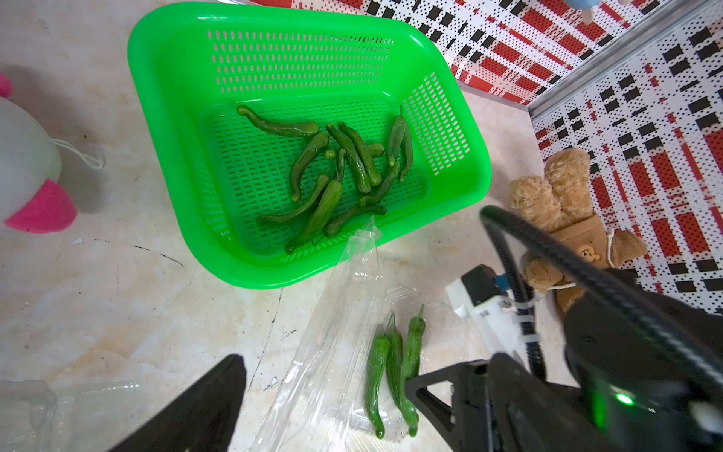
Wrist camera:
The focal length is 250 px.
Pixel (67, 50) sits 272 millimetres from the camera.
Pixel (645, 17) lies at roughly 497 millimetres from the camera.
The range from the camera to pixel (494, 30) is 514 millimetres.
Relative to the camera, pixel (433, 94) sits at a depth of 402 millimetres.
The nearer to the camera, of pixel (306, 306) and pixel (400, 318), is pixel (306, 306).
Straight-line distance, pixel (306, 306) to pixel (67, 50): 366 millimetres.
